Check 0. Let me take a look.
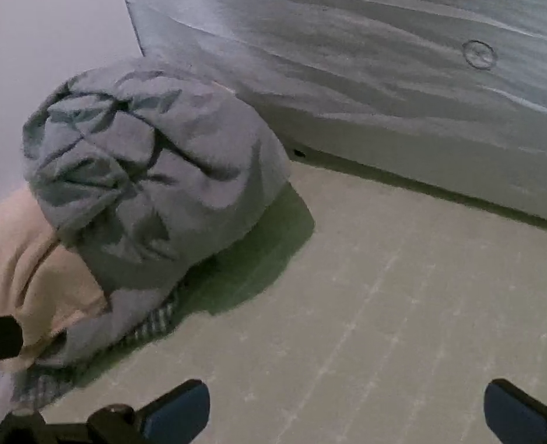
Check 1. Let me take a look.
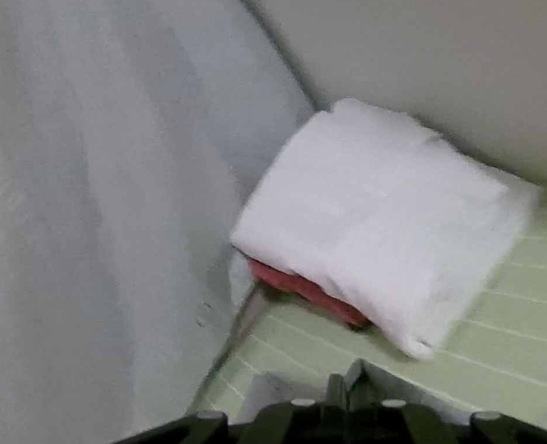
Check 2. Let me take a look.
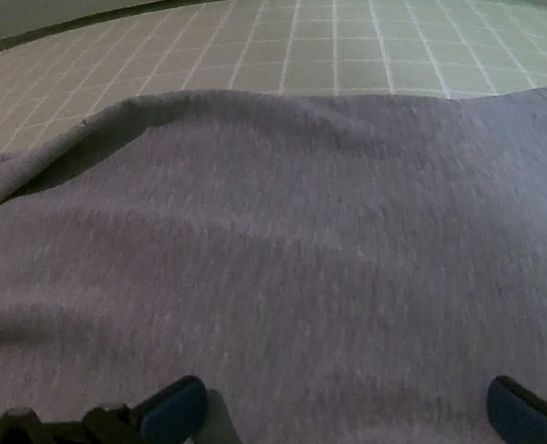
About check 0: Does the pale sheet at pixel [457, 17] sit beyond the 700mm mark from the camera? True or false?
False.
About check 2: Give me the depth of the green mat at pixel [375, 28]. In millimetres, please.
355mm.
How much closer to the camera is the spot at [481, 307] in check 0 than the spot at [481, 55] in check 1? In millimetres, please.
58mm.
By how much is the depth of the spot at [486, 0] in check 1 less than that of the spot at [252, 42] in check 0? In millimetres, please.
145mm.
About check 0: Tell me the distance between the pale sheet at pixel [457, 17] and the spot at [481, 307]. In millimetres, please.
246mm.
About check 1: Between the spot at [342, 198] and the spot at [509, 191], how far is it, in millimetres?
180mm.
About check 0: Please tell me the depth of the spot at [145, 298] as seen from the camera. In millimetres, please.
366mm.
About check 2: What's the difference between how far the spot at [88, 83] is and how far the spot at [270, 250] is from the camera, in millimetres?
177mm.
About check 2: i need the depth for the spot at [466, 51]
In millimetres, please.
317mm.
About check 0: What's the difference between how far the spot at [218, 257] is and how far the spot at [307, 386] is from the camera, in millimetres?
146mm.
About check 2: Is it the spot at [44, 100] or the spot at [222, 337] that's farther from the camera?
The spot at [44, 100].
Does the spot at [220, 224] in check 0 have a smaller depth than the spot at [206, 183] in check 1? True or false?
True.
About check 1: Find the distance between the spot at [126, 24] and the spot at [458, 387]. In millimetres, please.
549mm.
